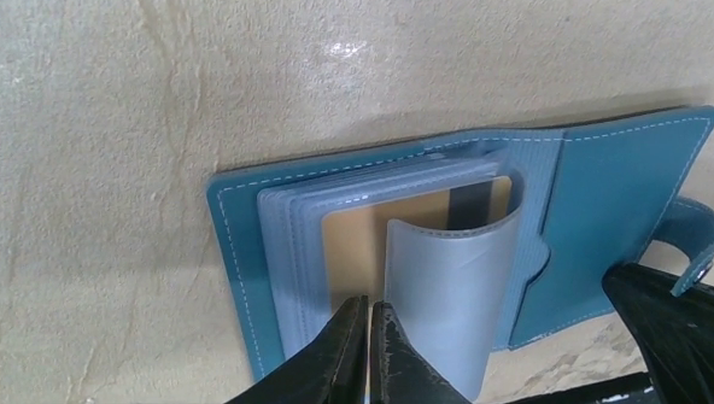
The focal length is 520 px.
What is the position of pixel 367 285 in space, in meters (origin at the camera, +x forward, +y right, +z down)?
(0.149, 0.003, 0.024)

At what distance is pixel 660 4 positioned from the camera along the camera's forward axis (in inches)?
5.47

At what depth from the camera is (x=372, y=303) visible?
0.153m

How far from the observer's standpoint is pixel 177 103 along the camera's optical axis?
0.123 metres

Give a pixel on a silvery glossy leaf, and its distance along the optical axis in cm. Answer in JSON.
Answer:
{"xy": [445, 293], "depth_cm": 13.8}

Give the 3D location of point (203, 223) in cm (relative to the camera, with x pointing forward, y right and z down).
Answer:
(14.3, -4.1, 0.6)

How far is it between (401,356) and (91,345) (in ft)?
0.351

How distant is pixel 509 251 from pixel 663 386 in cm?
9.9

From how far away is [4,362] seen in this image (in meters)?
0.153

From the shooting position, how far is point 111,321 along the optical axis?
15.5cm

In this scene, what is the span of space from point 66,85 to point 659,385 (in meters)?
0.210

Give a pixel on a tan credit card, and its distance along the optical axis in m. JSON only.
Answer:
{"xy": [351, 250], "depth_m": 0.139}

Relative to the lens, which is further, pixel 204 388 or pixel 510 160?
pixel 204 388

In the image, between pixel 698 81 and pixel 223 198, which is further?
pixel 698 81

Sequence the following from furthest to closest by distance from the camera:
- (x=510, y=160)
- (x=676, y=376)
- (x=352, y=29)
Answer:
1. (x=676, y=376)
2. (x=510, y=160)
3. (x=352, y=29)

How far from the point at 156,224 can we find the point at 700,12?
16.4 cm

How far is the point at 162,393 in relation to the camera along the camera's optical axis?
0.179m

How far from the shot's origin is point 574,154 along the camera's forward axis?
0.153 m

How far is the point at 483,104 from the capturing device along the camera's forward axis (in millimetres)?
144
